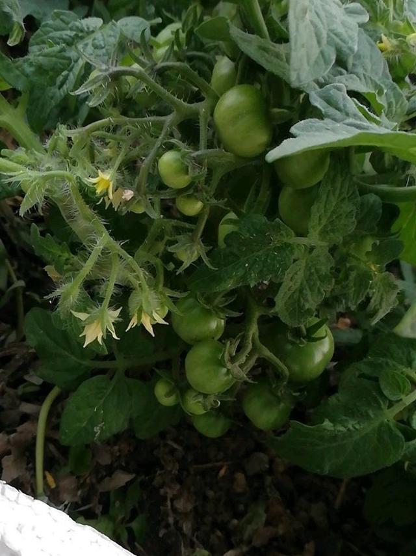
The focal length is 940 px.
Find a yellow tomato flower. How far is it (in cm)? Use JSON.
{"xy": [98, 325], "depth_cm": 48.5}
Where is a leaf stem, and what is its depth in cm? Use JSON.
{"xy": [41, 439], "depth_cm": 63.8}
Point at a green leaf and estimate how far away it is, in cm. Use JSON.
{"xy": [346, 435], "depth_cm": 56.8}
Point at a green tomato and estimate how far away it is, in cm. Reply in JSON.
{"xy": [243, 121], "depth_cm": 48.0}
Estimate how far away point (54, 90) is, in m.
0.566
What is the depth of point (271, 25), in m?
0.505
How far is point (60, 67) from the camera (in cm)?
56.3
